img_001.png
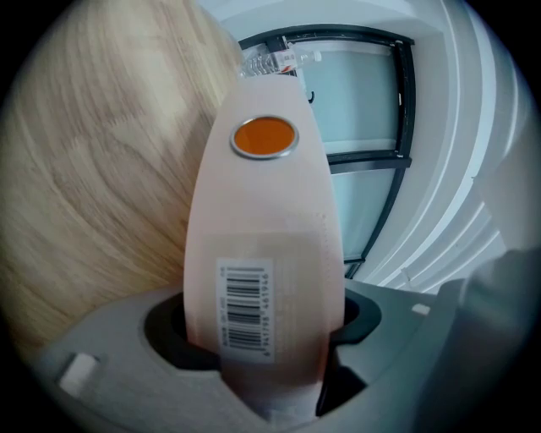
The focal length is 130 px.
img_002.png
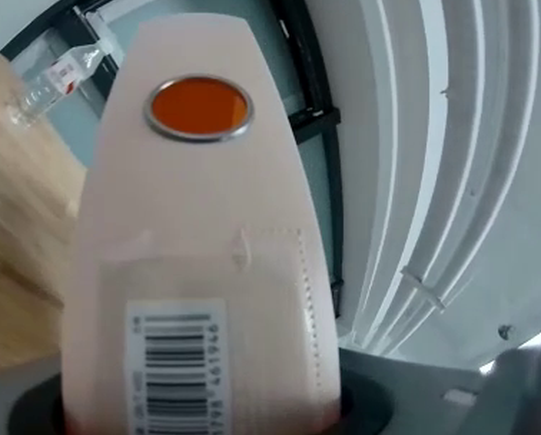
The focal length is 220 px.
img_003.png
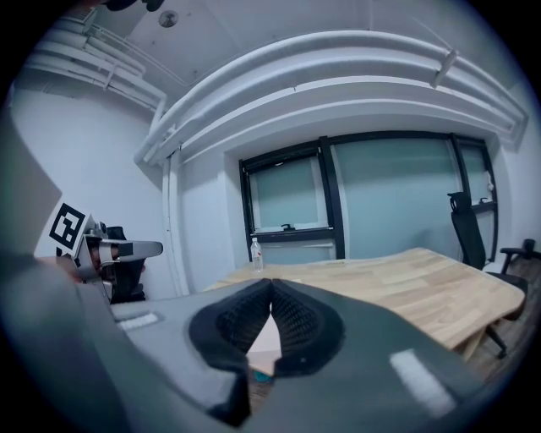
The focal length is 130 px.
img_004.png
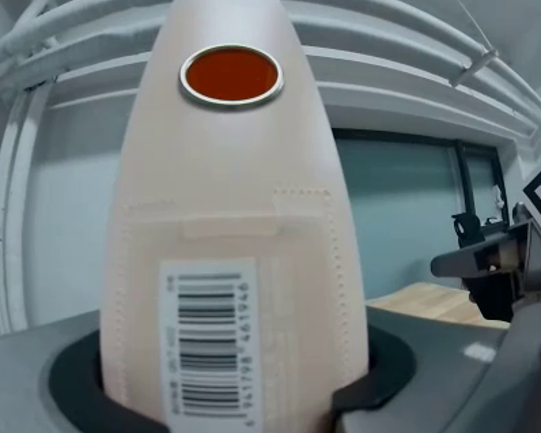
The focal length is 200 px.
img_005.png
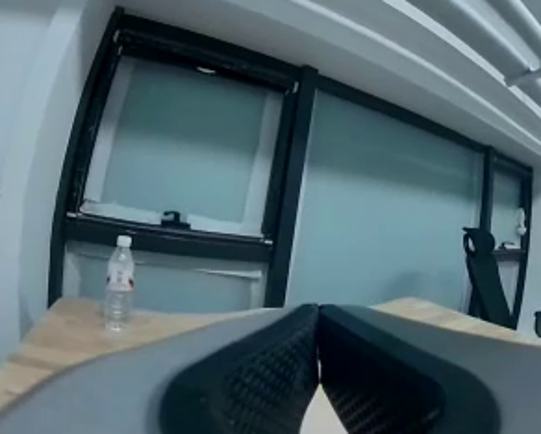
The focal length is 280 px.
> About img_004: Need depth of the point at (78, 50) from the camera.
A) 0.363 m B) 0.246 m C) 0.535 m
C
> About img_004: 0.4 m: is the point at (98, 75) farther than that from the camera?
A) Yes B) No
A
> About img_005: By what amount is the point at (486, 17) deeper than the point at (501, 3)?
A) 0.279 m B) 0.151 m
B
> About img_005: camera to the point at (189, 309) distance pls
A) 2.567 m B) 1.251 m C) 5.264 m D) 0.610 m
B
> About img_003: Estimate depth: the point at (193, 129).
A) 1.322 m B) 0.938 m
B
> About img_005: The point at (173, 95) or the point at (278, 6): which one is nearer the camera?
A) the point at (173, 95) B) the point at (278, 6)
B
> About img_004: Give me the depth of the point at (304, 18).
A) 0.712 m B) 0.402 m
A
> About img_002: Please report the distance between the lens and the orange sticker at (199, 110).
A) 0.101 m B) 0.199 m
A
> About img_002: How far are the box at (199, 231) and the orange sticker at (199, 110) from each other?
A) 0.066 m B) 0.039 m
A
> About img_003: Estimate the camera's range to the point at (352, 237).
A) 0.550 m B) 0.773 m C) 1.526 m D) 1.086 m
D
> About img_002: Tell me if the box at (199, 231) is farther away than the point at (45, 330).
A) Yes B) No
B
